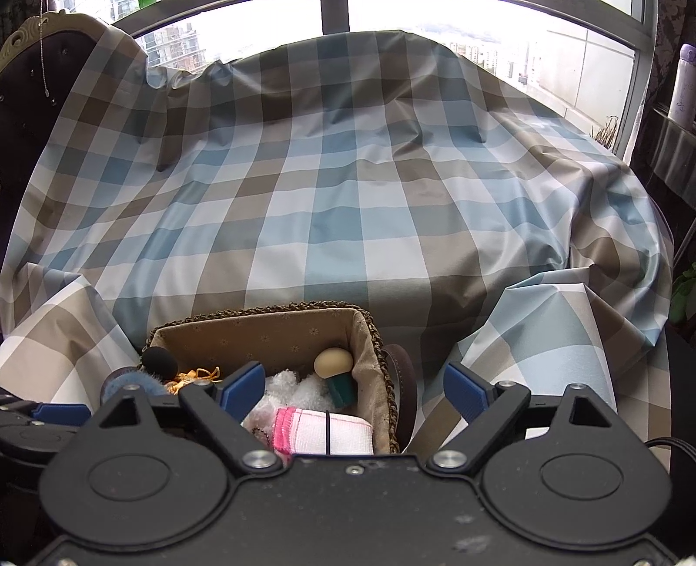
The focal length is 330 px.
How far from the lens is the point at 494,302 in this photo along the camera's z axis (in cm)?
32.2

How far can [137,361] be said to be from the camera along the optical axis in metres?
0.308

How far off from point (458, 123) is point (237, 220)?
44.9 cm

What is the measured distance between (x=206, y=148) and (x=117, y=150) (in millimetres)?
227

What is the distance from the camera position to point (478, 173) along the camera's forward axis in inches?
18.17

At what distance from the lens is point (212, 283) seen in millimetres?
337

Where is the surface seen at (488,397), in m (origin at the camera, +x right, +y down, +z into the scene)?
(0.046, 0.038, 0.102)

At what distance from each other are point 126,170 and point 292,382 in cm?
61.2

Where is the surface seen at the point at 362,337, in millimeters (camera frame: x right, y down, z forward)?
(6, 44, 283)

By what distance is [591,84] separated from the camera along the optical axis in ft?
6.324

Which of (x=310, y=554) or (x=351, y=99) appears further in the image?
(x=351, y=99)

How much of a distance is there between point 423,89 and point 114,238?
62.9 centimetres

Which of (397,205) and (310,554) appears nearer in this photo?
(310,554)

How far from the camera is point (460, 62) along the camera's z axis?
22.27 inches

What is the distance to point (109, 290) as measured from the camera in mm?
341

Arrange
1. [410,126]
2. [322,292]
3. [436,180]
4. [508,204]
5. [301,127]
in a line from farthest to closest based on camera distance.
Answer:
[301,127] → [410,126] → [436,180] → [508,204] → [322,292]

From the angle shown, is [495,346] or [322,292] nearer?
[495,346]

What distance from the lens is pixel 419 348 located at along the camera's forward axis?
338 mm

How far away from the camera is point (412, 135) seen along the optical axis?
532mm

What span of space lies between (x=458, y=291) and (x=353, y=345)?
0.394 ft

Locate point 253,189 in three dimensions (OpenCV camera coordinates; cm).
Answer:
(-15.5, -14.9, 46.5)

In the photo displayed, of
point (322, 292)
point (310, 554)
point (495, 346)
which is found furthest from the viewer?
point (322, 292)

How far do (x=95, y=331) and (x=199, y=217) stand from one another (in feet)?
0.749
